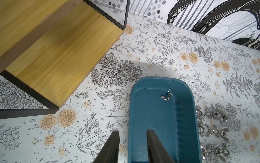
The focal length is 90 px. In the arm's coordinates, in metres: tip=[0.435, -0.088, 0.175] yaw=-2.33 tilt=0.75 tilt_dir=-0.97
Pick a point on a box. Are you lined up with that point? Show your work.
Box: at (152, 112)
Going straight down, the gripper lands at: (120, 118)
Offset right in the image: about 0.092 m
Offset up in the image: about 0.012 m
Image right, in the arm's axes = (cos(yaw), sin(yaw)) = (cos(-2.33), sin(-2.33)) = (-0.688, -0.725)
Image up, in the arm's axes = (-sin(yaw), cos(yaw)) = (0.725, -0.688)
Move = offset right * image right + offset up * image up = 0.092 * (-0.688, -0.725) + 0.012 * (0.725, -0.688) = (-0.055, -0.075) m
New position = tip + move = (0.435, -0.088) + (-0.055, -0.075) = (0.380, -0.163) m
Length of the move = sqrt((-0.055)^2 + (-0.075)^2) = 0.093 m
Lined up (within 0.02 m)? 0.093 >= 0.02, so no
